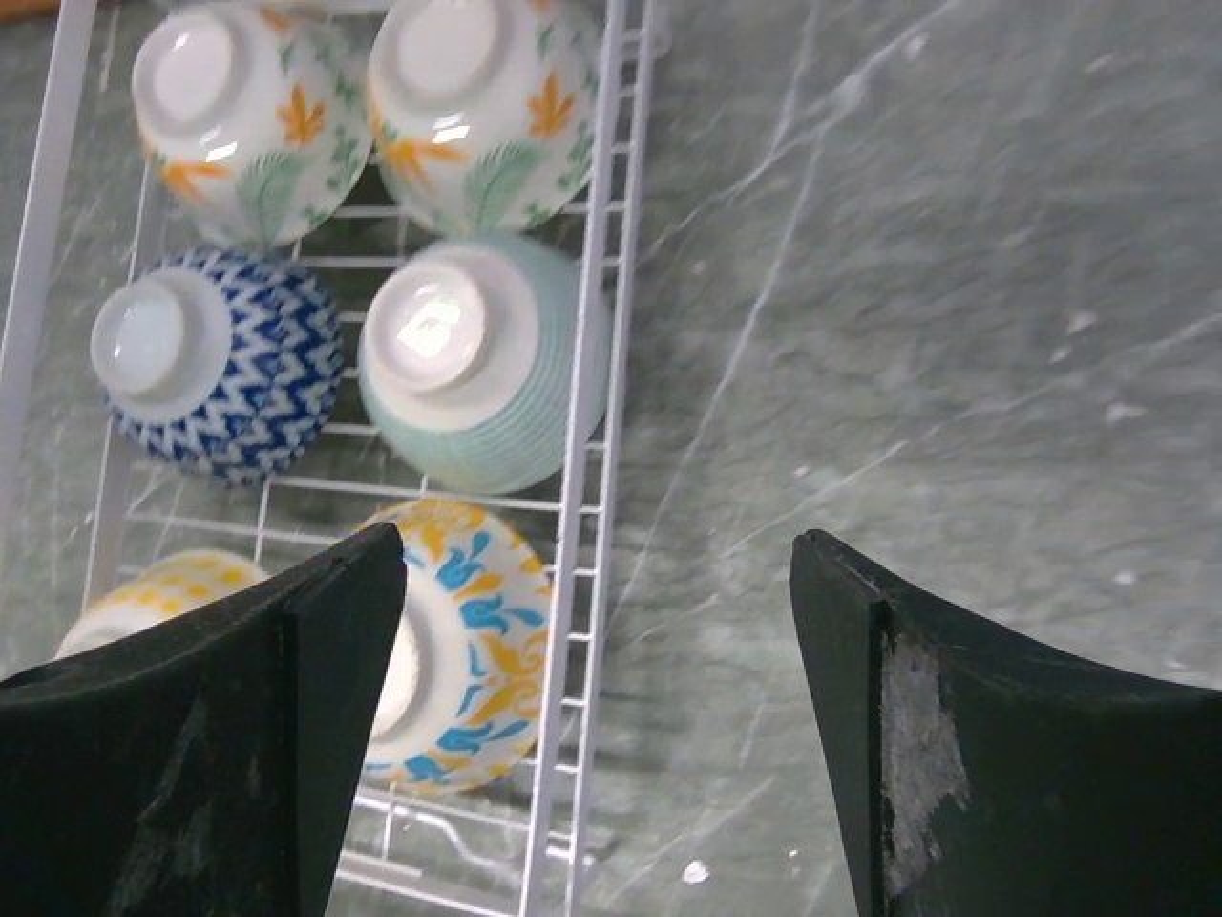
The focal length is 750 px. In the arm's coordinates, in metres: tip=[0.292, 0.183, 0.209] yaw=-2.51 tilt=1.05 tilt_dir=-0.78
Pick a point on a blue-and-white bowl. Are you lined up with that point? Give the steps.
Blue-and-white bowl: at (218, 362)
Spot straight below the gripper: (736, 552)
Offset right in the image ≈ -0.200 m
Offset up in the image ≈ 0.078 m
Image right, in the arm's axes = (cos(yaw), sin(yaw)) = (cos(-2.51), sin(-2.51)) = (-0.807, -0.590)
Image up, in the arm's axes = (-sin(yaw), cos(yaw)) = (0.590, -0.807)
Move = offset right × image right + offset up × image up = -0.200 × (-0.807, -0.590) + 0.078 × (0.590, -0.807) = (0.207, 0.055) m
New position = tip + move = (0.292, 0.183) + (0.207, 0.055) = (0.499, 0.238) m
Length of the move = √(0.207² + 0.055²) = 0.214 m
Lined up (within 0.02 m)? 0.214 ≥ 0.02, so no
